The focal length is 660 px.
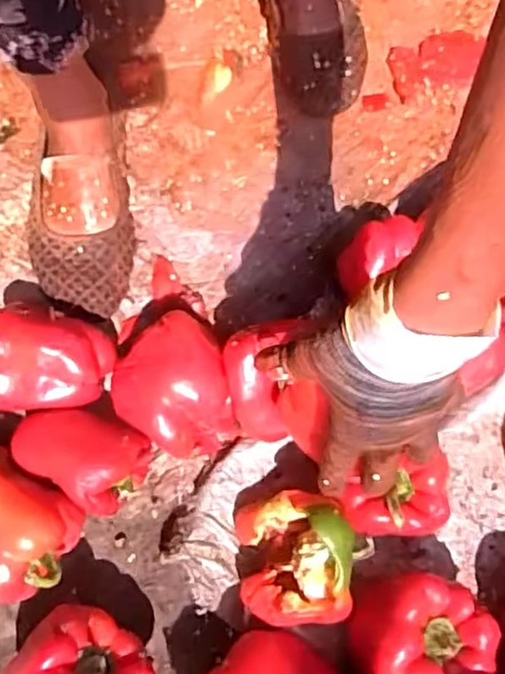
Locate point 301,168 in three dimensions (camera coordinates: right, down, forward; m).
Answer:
(0.047, -0.163, 0.649)

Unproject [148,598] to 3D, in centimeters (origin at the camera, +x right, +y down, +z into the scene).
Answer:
(-8.3, 21.0, 52.8)

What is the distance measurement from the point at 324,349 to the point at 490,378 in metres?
0.250

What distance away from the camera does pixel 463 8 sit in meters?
0.710

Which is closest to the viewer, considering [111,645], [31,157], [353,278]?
[111,645]

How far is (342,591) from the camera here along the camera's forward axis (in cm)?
45.9

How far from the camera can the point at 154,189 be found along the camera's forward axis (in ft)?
2.081

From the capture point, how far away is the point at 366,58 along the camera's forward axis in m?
0.677

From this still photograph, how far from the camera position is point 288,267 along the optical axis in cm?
61.5

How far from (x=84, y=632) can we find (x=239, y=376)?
8.48 inches

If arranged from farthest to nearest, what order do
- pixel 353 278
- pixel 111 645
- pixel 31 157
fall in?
1. pixel 31 157
2. pixel 353 278
3. pixel 111 645

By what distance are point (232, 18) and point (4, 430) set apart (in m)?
0.478

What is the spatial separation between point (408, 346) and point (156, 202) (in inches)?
14.31

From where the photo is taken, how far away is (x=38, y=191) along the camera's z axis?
23.24 inches

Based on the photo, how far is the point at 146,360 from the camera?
1.719 ft

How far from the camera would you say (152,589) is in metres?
0.531

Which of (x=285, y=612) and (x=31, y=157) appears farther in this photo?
(x=31, y=157)

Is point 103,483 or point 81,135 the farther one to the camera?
point 81,135

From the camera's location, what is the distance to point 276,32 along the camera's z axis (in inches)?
26.06

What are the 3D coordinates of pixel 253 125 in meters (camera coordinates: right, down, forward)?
(0.000, -0.210, 0.663)

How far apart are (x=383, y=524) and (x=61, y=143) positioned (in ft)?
1.310

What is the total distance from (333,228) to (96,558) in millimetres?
360

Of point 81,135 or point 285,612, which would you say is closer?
point 285,612
